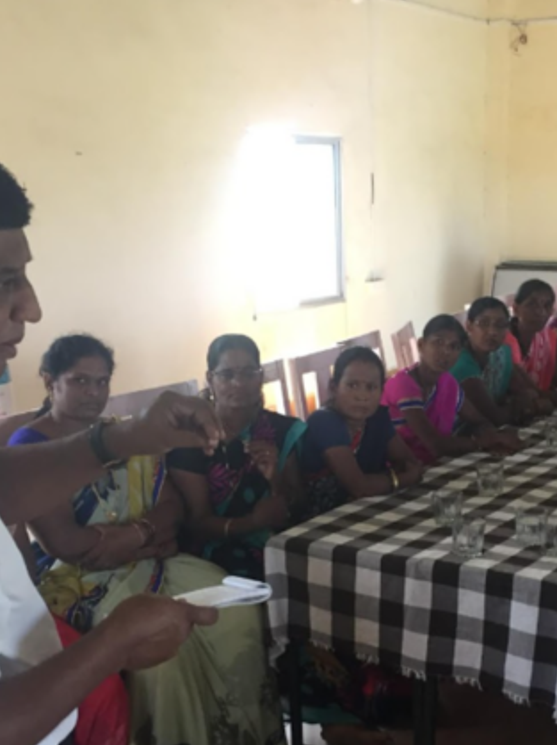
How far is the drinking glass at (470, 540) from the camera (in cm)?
181.9
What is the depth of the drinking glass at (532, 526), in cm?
185.2
